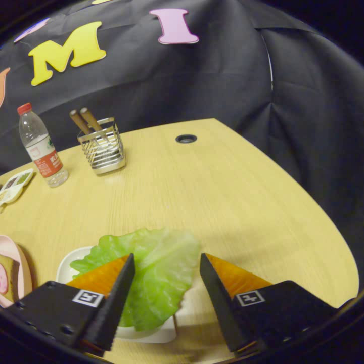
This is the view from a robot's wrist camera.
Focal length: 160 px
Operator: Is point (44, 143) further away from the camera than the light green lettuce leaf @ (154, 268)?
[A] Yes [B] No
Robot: [A]
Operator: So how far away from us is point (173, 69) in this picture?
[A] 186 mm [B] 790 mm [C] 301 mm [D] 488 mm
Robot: [D]
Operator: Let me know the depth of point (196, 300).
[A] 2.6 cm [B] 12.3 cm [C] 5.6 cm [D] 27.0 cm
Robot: [B]
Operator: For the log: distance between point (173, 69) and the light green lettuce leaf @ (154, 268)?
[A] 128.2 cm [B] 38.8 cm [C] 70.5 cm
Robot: [C]
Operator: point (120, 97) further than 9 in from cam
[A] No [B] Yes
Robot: [B]
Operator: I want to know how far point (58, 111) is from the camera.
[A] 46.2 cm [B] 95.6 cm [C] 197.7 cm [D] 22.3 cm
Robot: [A]
